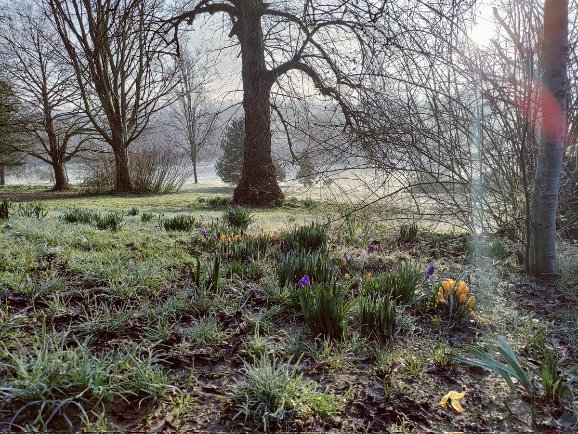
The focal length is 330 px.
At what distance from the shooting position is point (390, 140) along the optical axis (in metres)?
3.41

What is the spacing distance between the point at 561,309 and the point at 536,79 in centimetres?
193

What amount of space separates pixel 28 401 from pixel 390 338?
1.71m

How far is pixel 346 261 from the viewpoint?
2.87 metres

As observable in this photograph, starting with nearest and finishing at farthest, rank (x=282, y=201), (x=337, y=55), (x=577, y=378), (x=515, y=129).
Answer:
(x=577, y=378) → (x=337, y=55) → (x=515, y=129) → (x=282, y=201)

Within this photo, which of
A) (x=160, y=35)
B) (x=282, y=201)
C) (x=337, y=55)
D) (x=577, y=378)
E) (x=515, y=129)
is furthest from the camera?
(x=282, y=201)

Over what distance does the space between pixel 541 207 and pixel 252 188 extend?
9.56ft

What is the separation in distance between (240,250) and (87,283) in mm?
1242

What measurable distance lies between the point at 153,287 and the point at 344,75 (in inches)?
101

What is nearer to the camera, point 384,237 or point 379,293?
point 379,293

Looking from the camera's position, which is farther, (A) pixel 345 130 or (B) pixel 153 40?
(A) pixel 345 130

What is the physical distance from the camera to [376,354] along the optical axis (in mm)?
1722

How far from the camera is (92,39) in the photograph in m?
2.33

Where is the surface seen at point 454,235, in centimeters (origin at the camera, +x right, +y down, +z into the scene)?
(242, 27, 482)

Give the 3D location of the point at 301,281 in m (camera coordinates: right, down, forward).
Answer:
(0.08, 0.42, 2.12)

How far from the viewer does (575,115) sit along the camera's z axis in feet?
12.9

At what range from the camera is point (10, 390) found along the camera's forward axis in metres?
1.29

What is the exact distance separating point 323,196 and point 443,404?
10.8 ft

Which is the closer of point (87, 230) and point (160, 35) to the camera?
point (160, 35)

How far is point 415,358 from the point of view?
5.84 ft

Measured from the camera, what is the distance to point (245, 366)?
1433 mm

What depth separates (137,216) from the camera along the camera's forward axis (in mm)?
5906

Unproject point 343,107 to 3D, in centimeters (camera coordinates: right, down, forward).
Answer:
(59, -118, 354)
